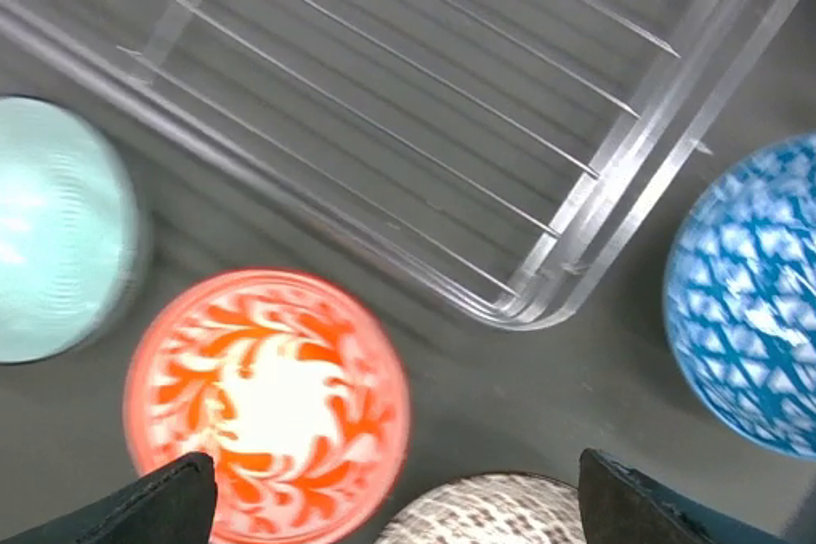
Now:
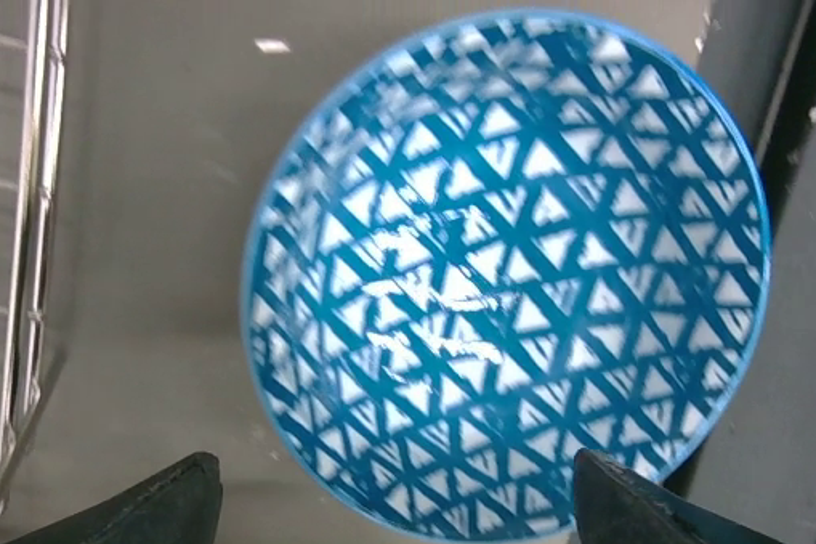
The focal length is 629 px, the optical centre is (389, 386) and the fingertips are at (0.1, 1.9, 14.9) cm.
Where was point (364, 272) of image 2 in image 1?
[711, 280]
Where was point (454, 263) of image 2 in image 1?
[767, 302]
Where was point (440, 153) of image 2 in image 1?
[786, 227]
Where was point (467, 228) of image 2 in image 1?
[783, 282]
